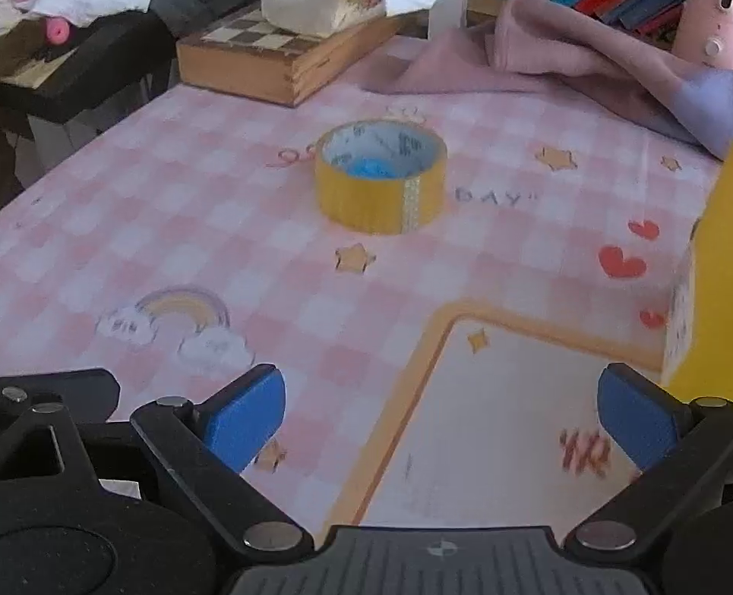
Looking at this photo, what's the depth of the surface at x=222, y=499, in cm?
6.7 cm
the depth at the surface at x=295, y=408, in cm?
29.0 cm
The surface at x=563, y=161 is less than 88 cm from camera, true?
Yes
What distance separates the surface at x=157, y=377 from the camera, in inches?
11.9 in
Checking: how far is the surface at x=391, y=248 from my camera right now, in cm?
37.2 cm
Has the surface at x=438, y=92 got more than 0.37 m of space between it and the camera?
Yes
